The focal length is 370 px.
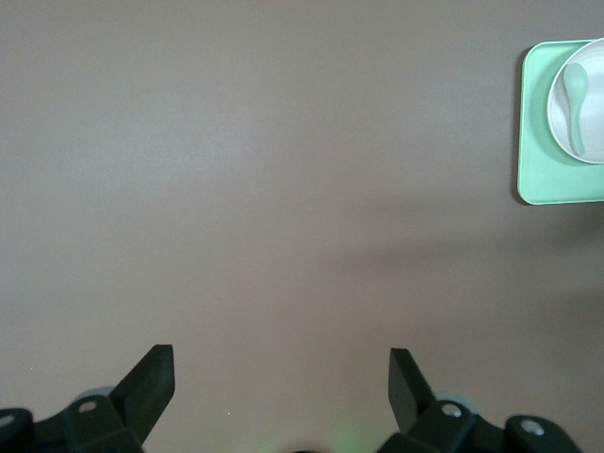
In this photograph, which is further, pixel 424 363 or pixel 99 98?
pixel 424 363

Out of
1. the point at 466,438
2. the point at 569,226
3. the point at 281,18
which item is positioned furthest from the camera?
the point at 569,226

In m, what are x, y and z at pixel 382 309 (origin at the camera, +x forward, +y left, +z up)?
(0.669, -0.142, -0.144)

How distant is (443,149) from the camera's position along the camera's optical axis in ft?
2.052

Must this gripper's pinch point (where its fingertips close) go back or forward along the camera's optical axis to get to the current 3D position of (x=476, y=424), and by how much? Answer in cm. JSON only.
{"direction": "back", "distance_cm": 6.0}

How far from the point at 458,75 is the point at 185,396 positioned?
0.755 metres

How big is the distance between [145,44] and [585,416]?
1054 mm

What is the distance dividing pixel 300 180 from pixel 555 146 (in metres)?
0.442

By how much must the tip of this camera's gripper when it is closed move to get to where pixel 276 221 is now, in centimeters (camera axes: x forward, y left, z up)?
(47.4, 3.8, 7.8)

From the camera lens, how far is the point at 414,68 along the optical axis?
0.603 metres

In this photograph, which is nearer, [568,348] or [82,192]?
[82,192]

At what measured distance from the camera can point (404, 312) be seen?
2.201ft

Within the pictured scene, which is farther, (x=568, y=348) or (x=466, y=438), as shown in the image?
(x=568, y=348)

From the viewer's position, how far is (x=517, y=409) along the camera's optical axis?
70.5 cm

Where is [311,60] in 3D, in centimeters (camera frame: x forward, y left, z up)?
(59.8, -1.1, 27.9)

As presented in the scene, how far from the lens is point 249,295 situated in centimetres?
65.9

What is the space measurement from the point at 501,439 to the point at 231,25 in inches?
25.43

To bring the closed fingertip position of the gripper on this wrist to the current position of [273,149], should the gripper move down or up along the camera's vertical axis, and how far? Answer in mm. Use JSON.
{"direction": "up", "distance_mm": 199}

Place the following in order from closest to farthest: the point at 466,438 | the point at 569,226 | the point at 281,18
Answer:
1. the point at 466,438
2. the point at 281,18
3. the point at 569,226

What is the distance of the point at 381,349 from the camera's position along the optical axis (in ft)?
2.234

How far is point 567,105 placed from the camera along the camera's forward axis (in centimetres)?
59.7

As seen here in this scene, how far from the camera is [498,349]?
686 mm

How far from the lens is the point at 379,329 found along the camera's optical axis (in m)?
0.675

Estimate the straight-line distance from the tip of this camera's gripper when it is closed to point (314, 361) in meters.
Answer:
0.550

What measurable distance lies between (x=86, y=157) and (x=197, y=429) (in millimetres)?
541

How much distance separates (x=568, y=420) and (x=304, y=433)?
1.702 feet

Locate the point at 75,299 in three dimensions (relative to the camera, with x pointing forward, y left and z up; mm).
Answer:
(653, 412, -124)
